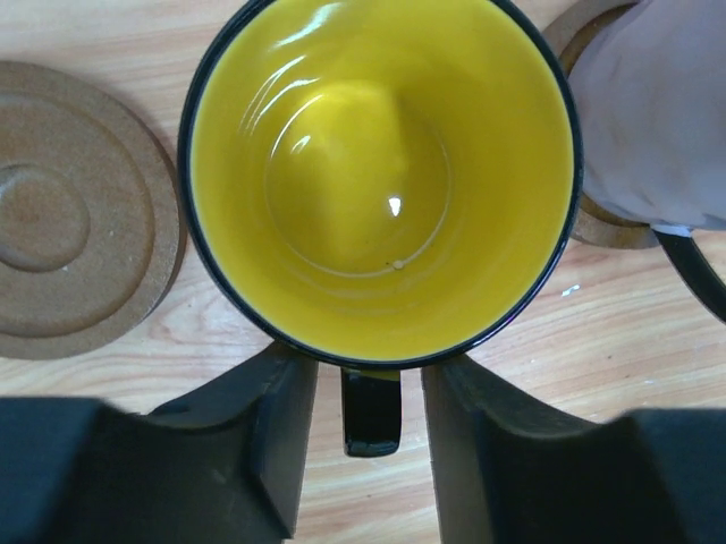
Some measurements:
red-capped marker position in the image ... Not visible.
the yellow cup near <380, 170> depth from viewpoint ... 15.1 centimeters.
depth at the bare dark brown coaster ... 16.9 centimeters.
